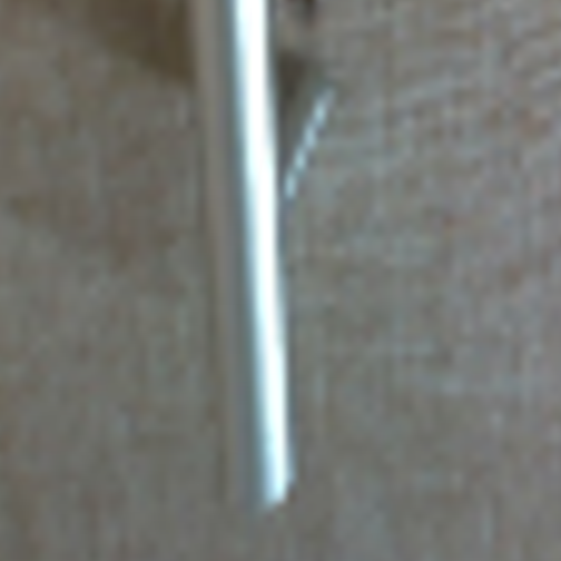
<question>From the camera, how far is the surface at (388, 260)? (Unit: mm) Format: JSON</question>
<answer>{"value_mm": 210}</answer>
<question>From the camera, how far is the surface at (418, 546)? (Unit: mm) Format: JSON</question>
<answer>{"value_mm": 231}</answer>
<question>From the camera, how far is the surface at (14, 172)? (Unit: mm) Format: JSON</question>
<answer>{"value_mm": 215}</answer>
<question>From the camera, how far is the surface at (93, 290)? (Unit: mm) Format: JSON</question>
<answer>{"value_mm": 222}</answer>
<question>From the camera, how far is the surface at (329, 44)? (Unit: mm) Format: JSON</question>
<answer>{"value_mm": 197}</answer>
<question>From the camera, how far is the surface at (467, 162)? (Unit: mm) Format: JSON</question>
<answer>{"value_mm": 201}</answer>
